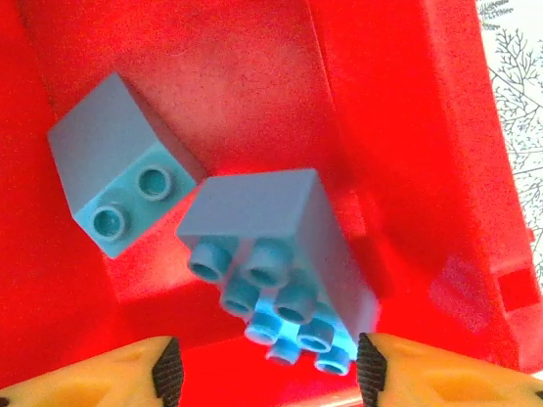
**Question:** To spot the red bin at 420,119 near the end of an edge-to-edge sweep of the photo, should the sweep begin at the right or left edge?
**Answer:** left

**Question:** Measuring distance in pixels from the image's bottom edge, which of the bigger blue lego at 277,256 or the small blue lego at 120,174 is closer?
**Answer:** the bigger blue lego

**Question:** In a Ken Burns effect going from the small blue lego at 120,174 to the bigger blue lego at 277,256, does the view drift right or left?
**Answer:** right

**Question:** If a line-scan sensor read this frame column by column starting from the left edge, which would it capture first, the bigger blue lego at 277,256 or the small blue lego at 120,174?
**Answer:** the small blue lego

